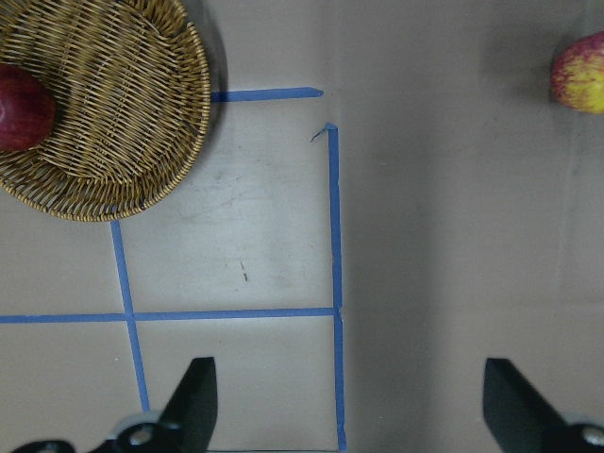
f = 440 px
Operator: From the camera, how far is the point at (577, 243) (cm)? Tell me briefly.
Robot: The distance between the lens and the point at (577, 243) is 45.7 centimeters.
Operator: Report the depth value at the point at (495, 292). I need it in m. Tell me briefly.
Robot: In camera coordinates, the point at (495, 292) has a depth of 0.474 meters.
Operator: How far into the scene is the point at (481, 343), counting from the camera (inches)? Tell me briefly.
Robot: The distance between the lens and the point at (481, 343) is 19.3 inches.
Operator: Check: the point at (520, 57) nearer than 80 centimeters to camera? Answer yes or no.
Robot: Yes
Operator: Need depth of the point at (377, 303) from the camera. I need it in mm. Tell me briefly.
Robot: From where the picture was taken, the point at (377, 303) is about 483 millimeters away.
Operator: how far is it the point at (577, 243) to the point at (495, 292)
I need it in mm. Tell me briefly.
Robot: The 3D distance between the point at (577, 243) and the point at (495, 292) comes to 96 millimeters.
